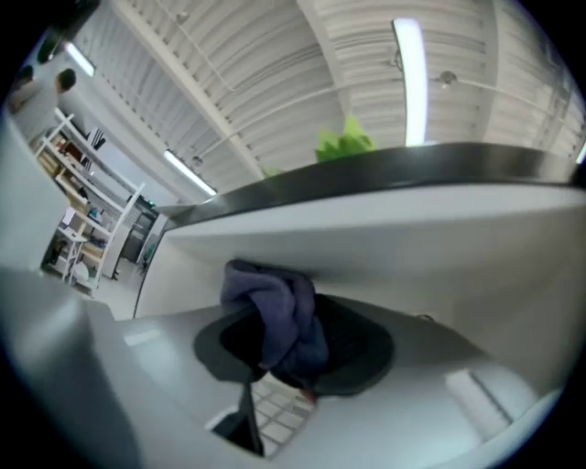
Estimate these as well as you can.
How far does the camera sit from the spot at pixel (320, 111), in m? About 1.25 m
Straight-line distance, the spot at pixel (385, 133) to the spot at pixel (282, 319), in m? About 2.12 m
What's the distance from my viewpoint to the spot at pixel (299, 111), in m? About 1.30 m
How far back from the lens is the spot at pixel (282, 319), in m? About 0.08 m
What is the depth value of the spot at pixel (310, 128), in m? About 1.48 m
Out of the spot at pixel (268, 170) and the spot at pixel (385, 133), which one is the farther away? The spot at pixel (385, 133)
What is the depth value of the spot at pixel (345, 323), in m? About 0.07 m
